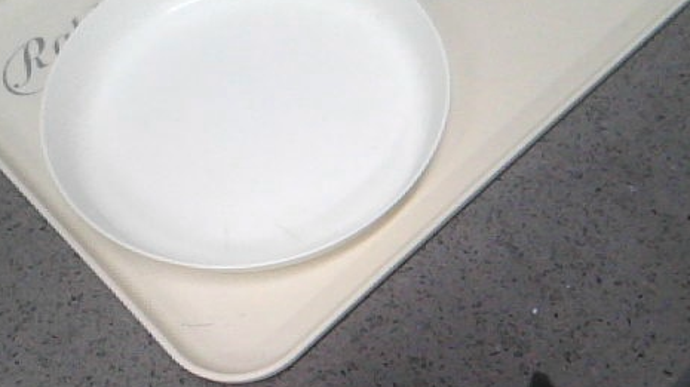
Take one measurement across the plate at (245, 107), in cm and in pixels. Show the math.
True size: about 18.2 cm
Edge pixels: (42, 112), (447, 112)
Apparent size = 447 - 42 = 405 px
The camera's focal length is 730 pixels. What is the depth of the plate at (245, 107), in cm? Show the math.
Depth = focal length * true size / apparent size = 730 * 18.2 / 405 = 32.8 cm
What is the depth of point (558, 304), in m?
0.299
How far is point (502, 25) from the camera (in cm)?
36.3
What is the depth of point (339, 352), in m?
0.295
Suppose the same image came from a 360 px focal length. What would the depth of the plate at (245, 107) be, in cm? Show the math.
Depth = focal length * true size / apparent size = 360 * 18.2 / 405 = 16.2 cm
